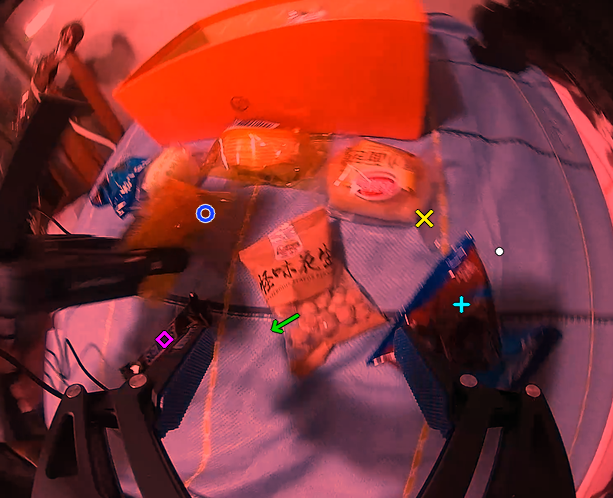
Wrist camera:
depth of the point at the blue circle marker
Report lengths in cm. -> 20.3
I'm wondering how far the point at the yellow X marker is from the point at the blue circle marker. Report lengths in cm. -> 17.4
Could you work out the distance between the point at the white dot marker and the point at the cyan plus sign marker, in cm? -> 7.2
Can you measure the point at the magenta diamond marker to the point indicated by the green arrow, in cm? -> 8.9
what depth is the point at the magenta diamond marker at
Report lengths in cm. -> 16.7
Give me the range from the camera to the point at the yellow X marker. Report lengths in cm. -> 17.2
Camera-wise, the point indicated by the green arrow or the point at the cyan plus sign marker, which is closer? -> point at the cyan plus sign marker
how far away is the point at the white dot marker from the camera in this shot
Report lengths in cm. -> 14.6
